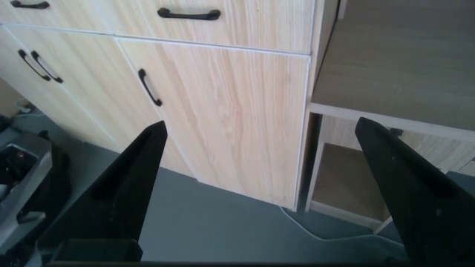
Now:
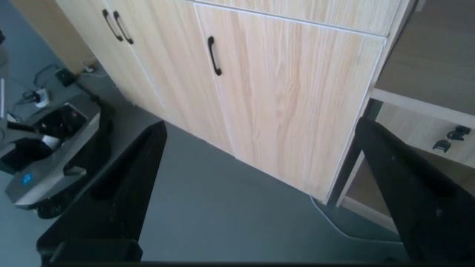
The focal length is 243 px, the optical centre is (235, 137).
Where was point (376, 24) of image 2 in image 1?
[297, 44]
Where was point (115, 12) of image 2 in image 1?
[33, 52]
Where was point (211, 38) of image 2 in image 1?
[141, 70]
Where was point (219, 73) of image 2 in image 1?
[159, 103]
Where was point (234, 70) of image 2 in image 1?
[174, 99]
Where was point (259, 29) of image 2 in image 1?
[187, 57]
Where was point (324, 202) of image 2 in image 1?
[294, 210]
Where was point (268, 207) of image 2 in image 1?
[239, 225]
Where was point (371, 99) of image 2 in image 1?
[311, 113]
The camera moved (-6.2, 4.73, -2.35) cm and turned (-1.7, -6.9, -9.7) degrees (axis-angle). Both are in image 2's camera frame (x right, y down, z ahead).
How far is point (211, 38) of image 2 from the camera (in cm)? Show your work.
Match in image 1: (141, 70)
Lens distortion: small
Corrected for the turn = (141, 70) rotated by (1.7, 6.9, 9.7) degrees = (185, 53)
Disparity in x = 185 - 211 = -26 px
Pixels from centre = 185 - 235 = -50 px
Depth = (focal length × move right - pixels from centre × move ahead) / disparity = (243 × (-6.2) - (-50) × (-2.35)) / (-26) = (-1506.6 - 117.5) / (-26) = -1624.1 / (-26) = 62.5 cm
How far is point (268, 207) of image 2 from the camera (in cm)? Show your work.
Match in image 1: (239, 225)
Lens distortion: small
Corrected for the turn = (239, 225) rotated by (1.7, 6.9, 9.7) degrees = (254, 219)
Disparity in x = 254 - 268 = -14 px
Pixels from centre = 254 - 235 = 19 px
Depth = (focal length × move right - pixels from centre × move ahead) / disparity = (243 × (-6.2) - 19 × (-2.35)) / (-14) = (-1506.6 - (-44.65)) / (-14) = -1461.95 / (-14) = 104.4 cm
